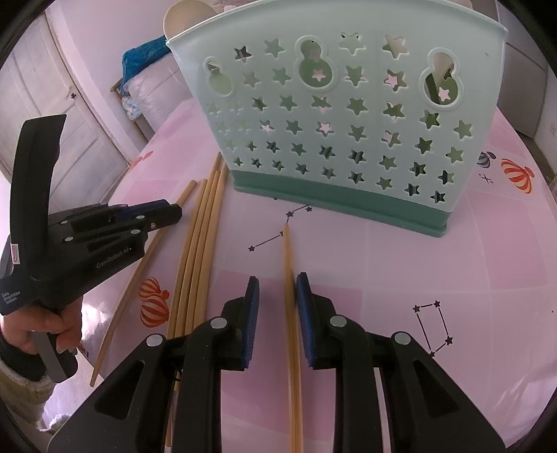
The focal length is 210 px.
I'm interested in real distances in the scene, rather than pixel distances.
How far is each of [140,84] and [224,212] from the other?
102.2 centimetres

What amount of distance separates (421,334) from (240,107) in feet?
0.567

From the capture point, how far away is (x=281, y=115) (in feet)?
0.358

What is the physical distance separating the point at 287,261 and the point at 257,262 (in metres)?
0.021

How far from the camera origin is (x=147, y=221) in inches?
5.88

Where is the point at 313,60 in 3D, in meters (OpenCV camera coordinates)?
(0.017, -0.076, 0.073)

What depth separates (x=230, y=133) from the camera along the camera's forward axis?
13.8cm

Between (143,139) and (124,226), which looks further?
(143,139)

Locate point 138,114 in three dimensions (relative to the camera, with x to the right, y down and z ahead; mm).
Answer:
(-858, -725, 990)

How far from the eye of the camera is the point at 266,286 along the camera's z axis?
0.135 metres

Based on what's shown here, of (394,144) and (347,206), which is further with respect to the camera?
(347,206)

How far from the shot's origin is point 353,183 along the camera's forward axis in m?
0.128

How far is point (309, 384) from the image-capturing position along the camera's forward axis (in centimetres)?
9.4

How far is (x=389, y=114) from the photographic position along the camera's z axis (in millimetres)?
79

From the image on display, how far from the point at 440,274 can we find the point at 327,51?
0.141 m

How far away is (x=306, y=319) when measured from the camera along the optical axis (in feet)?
0.261

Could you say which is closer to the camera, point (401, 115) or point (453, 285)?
point (401, 115)
